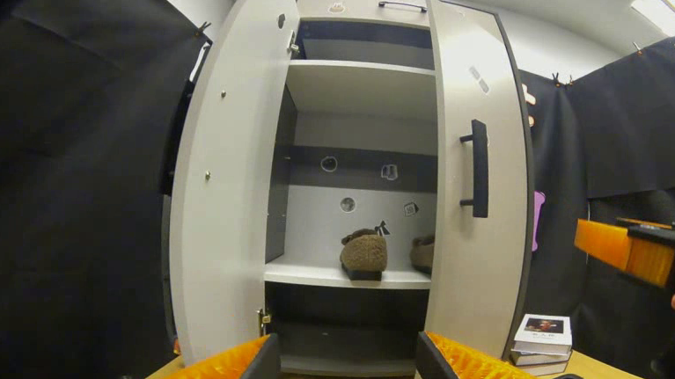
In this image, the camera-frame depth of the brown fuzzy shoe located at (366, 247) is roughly 444 mm.
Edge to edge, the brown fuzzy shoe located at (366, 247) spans 77 mm.
